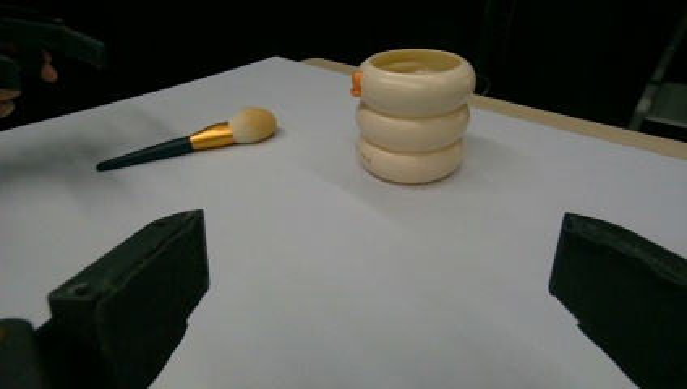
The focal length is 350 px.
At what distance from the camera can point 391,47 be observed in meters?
1.551

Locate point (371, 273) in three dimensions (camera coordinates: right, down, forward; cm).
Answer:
(2.0, 5.4, 24.0)

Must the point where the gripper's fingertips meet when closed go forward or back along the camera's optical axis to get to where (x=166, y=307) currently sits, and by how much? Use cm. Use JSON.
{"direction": "back", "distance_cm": 4.0}

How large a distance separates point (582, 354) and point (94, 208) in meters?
0.388

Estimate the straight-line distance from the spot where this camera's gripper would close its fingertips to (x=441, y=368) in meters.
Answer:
0.119

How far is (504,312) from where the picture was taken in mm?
208

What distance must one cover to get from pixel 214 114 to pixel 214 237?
0.265 m

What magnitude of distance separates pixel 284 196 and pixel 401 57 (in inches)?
6.83

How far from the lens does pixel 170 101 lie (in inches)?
21.14

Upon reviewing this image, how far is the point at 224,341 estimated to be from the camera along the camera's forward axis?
205mm

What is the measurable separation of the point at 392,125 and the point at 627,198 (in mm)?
202

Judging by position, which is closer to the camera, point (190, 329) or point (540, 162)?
point (190, 329)

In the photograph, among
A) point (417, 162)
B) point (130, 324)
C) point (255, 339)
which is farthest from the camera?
point (417, 162)

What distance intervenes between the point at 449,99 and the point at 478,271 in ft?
0.435

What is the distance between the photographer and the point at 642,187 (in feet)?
0.980

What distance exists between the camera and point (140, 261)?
0.066 m

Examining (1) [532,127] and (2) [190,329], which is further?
(1) [532,127]

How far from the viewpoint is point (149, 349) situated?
6.8 centimetres

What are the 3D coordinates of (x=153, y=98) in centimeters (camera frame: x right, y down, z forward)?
(-30.1, -15.2, 55.5)

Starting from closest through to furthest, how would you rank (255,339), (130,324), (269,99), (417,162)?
1. (130,324)
2. (255,339)
3. (417,162)
4. (269,99)

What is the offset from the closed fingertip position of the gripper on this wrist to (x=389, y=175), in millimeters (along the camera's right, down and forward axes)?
(33, -23, 206)

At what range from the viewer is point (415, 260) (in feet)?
0.810

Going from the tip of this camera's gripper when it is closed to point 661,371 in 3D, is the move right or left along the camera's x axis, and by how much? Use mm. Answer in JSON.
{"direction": "right", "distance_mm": 50}

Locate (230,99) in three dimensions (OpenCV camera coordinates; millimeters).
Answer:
(-168, -142, 527)

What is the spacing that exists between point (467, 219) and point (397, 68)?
0.528 feet

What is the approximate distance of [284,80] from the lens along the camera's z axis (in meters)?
0.585
